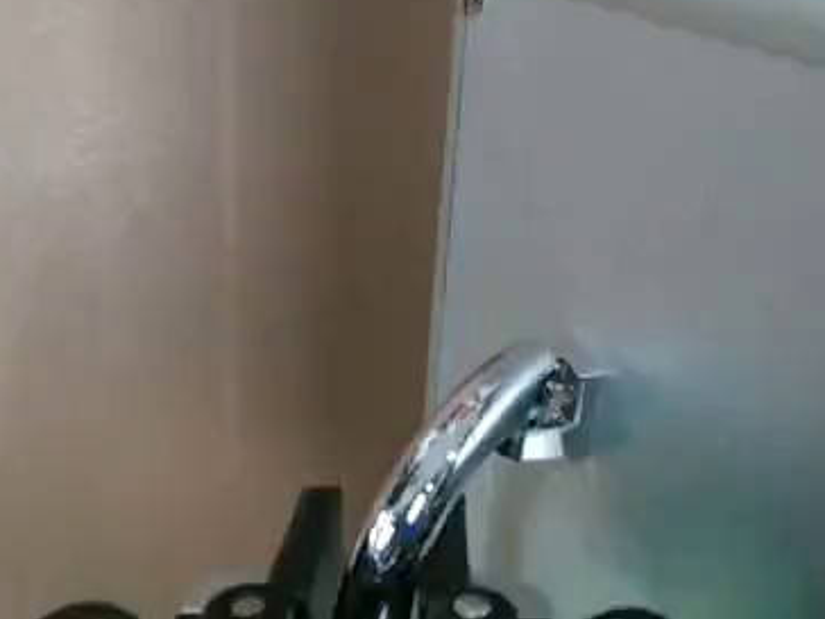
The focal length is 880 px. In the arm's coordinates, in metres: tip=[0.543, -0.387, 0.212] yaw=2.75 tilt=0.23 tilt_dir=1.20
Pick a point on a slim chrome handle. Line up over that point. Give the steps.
Slim chrome handle: pixel (434, 490)
Spot straight below the gripper: (385, 535)
Offset right in the picture ≈ 0.009 m
Offset up in the picture ≈ 0.016 m
Picture right, in the arm's axes = (cos(yaw), sin(yaw)) = (cos(2.75), sin(2.75)) = (-0.924, 0.382)
Picture up, in the arm's axes = (-sin(yaw), cos(yaw)) = (-0.382, -0.924)
Move = offset right × picture right + offset up × picture up = 0.009 × (-0.924, 0.382) + 0.016 × (-0.382, -0.924) = (-0.014, -0.011) m
Target = tip + move = (0.543, -0.387) + (-0.014, -0.011) = (0.529, -0.398) m
Distance to move = √((-0.014)² + (-0.011)²) = 0.018 m
Lined up to begin with (within 0.02 m)? 0.018 < 0.02, so yes
